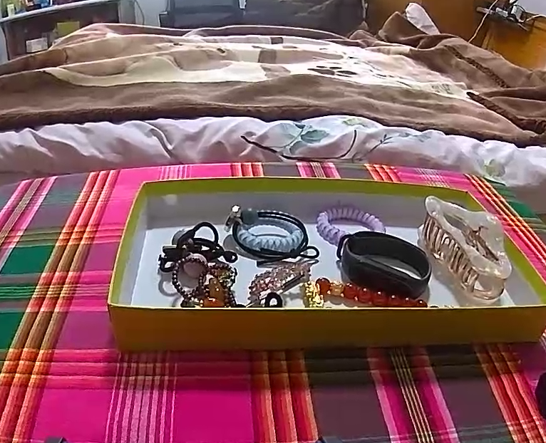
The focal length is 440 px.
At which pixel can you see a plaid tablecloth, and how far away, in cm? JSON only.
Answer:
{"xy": [201, 400], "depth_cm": 20.0}

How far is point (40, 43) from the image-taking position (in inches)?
87.33

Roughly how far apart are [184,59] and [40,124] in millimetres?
521

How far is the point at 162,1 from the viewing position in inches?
99.62

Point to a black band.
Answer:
[386,263]

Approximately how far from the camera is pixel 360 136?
0.72 m

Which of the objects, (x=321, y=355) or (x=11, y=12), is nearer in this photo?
(x=321, y=355)

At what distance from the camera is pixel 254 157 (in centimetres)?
69.2

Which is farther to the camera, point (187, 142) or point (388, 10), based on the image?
point (388, 10)

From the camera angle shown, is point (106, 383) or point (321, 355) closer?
point (106, 383)

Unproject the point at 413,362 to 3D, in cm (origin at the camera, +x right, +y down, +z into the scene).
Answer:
(8.3, 7.6, 23.5)

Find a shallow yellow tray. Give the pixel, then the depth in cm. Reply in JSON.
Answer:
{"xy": [329, 329], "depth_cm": 22.5}

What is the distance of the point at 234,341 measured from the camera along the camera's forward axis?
223 mm

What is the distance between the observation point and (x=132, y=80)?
936 mm

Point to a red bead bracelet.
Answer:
(372, 297)

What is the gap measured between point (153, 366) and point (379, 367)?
12.5 centimetres

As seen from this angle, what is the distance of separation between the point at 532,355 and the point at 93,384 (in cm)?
27.4

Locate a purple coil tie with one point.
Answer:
(351, 223)

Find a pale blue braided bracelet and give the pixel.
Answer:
(269,238)

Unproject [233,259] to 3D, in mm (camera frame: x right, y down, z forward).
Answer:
(-26, 25, 288)

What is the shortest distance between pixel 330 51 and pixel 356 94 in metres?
0.76

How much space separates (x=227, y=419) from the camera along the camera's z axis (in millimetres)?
193

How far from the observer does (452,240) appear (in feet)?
0.96
